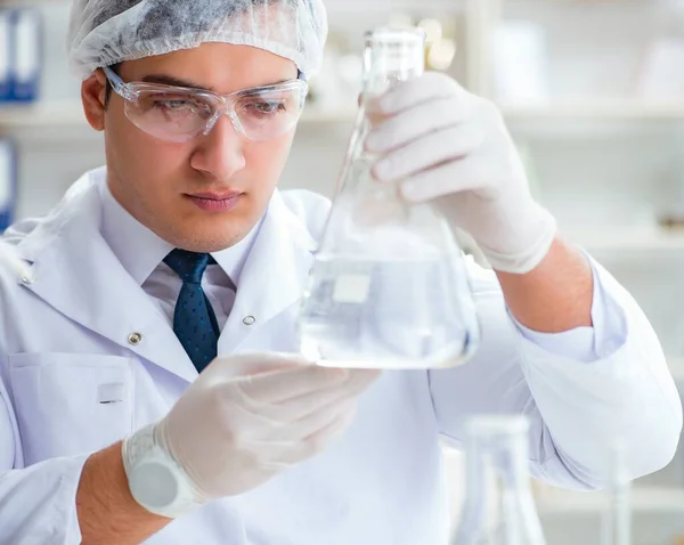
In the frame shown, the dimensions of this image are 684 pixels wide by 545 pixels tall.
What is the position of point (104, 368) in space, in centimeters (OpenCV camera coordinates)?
(-37, 15, 162)

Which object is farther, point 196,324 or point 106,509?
point 196,324

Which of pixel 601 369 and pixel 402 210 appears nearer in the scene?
pixel 402 210

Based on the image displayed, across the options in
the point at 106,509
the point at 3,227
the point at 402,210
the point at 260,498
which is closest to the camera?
the point at 402,210

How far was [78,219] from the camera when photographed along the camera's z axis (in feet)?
5.77

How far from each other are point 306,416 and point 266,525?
0.44 metres

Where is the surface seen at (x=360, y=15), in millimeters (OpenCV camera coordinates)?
(68, -923, 3775)

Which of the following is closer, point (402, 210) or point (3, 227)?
point (402, 210)

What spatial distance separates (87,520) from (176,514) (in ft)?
0.43

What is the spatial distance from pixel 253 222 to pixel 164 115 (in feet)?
0.69

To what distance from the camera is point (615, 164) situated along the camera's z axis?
12.5 feet

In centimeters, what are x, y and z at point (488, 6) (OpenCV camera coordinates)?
(50, -90, 357)

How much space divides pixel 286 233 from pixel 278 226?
0.02 meters

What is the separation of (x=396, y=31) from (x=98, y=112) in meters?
0.98

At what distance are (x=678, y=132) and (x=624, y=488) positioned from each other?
314cm

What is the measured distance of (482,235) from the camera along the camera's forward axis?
1.21m

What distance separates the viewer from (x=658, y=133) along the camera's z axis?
382 centimetres

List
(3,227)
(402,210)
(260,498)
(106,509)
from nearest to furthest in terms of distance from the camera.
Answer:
(402,210) → (106,509) → (260,498) → (3,227)

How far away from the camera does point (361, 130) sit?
1.03 m

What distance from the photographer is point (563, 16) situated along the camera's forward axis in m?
3.79

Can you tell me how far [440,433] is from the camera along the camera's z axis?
1765mm

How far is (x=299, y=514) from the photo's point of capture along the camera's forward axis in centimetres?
159

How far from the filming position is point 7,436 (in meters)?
1.58
